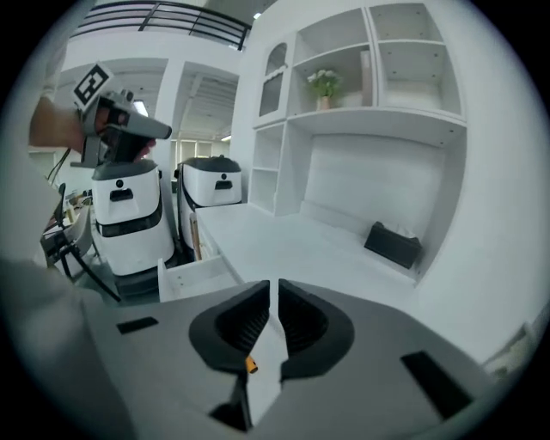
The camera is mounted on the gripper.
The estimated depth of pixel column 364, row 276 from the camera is 32.8 cm.
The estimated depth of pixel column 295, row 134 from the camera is 60.6 cm.
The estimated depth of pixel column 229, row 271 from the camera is 46.2 cm.
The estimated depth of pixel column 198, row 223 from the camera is 65.0 cm.
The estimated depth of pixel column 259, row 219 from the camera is 66.4 cm.
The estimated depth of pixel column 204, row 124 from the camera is 364.5 cm.
